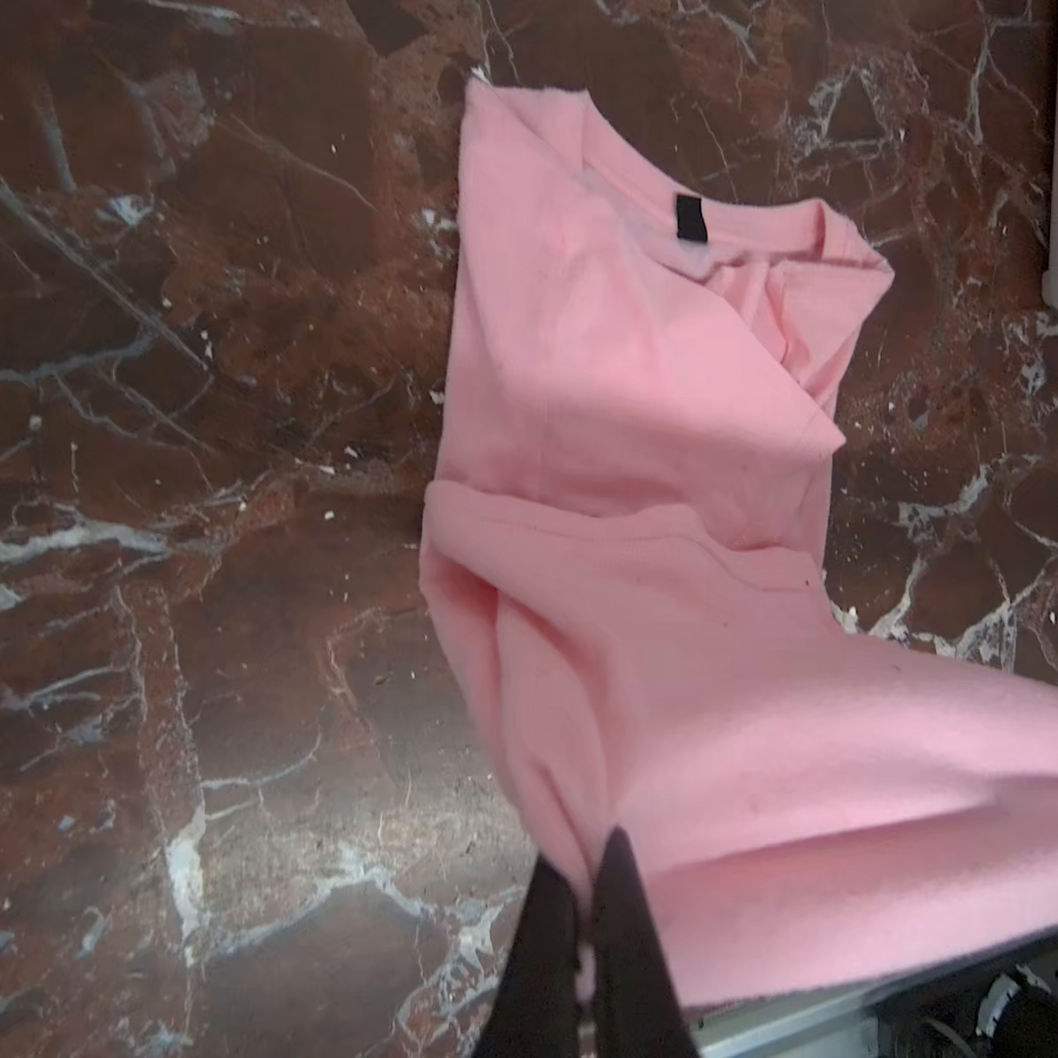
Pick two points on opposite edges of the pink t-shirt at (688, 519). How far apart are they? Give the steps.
Actual span ≈ 29.2 cm
Endpoints: (460, 181), (978, 948)
Span in the image = √((978 - 460)² + (948 - 181)²) = 926 px
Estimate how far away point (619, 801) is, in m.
0.099
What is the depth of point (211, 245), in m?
0.226
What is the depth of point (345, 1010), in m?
0.240
